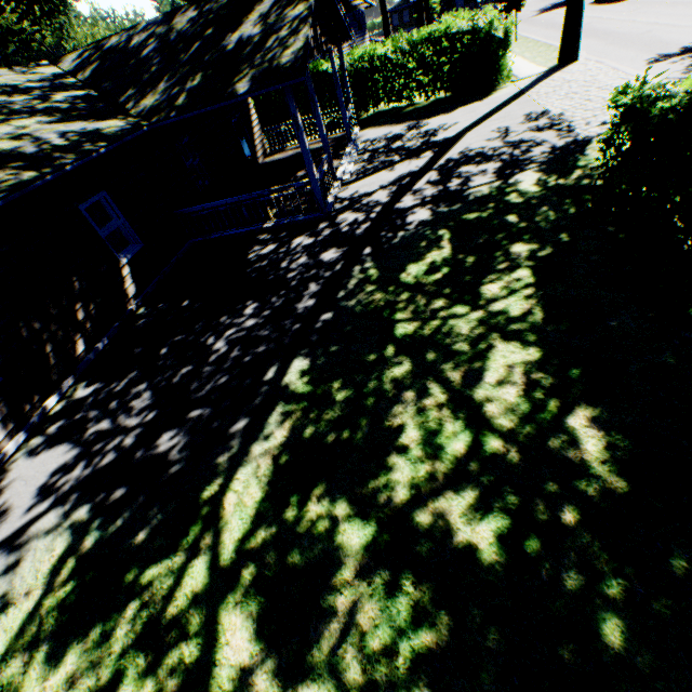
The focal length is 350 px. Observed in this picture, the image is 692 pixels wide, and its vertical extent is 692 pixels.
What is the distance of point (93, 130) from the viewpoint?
26.8 feet

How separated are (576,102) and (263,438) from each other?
1574 centimetres

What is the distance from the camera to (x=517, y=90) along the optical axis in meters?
15.8

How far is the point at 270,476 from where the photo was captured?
482 cm

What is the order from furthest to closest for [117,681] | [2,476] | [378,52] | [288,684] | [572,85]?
[378,52] → [572,85] → [2,476] → [117,681] → [288,684]

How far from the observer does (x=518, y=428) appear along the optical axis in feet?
14.5

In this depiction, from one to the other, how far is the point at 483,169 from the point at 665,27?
1691 centimetres

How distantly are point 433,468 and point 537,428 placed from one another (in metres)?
1.41

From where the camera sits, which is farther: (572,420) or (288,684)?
(572,420)

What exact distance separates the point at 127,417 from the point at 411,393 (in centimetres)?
526

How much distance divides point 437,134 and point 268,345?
484 inches

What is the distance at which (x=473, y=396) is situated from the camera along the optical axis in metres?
4.92

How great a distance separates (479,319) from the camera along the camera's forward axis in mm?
5973

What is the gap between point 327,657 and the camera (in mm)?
3283

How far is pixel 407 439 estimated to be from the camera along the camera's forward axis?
4.70m

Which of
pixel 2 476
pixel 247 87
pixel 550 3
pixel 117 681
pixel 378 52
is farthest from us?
pixel 550 3

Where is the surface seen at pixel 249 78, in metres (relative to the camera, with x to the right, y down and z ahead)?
(-2.34, -6.48, 8.38)

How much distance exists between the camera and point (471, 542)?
144 inches

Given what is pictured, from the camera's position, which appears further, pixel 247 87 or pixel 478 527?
pixel 247 87

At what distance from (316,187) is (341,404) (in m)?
7.33

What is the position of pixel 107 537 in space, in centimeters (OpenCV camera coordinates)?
(-329, 265, 478)

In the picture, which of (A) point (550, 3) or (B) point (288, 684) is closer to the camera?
(B) point (288, 684)

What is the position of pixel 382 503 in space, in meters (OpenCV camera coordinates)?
(0.44, 1.90, 4.18)
